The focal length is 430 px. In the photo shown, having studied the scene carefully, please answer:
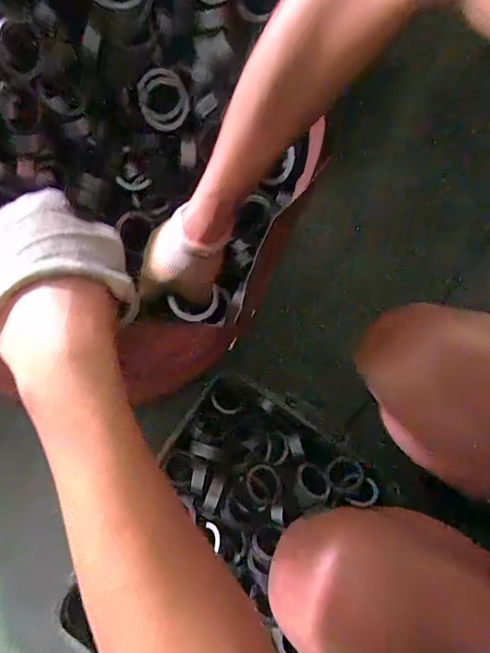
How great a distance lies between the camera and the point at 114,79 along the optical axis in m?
0.451

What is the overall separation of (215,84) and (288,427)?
45.5 centimetres

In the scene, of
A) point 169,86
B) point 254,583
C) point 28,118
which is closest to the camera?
point 28,118

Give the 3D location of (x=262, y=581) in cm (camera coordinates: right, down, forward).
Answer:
(1.8, 31.6, 53.8)

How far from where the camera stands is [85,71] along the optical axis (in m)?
0.439

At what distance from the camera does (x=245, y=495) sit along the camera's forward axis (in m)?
0.588

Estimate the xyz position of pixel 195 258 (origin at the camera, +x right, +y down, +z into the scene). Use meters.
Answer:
(-0.046, -0.061, 0.379)

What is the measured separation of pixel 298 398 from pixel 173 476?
0.208 meters

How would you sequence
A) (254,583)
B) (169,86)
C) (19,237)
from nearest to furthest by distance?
1. (19,237)
2. (169,86)
3. (254,583)

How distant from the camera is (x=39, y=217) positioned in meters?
0.235

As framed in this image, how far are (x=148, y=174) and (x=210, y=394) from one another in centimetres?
30.9

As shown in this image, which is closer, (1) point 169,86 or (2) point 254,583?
(1) point 169,86

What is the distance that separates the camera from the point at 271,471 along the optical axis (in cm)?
60.7

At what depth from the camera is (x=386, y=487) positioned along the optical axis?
606 millimetres

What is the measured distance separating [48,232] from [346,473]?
52.6 centimetres

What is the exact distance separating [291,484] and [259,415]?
10.2cm

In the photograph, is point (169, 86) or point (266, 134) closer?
point (266, 134)

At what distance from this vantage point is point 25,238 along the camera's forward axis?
0.224 meters

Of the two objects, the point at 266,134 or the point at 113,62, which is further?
the point at 113,62

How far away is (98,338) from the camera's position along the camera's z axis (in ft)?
0.694

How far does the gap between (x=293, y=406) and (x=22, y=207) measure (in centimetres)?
47.4

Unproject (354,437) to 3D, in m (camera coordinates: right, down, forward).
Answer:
(0.151, 0.159, 0.628)

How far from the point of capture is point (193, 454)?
588 millimetres
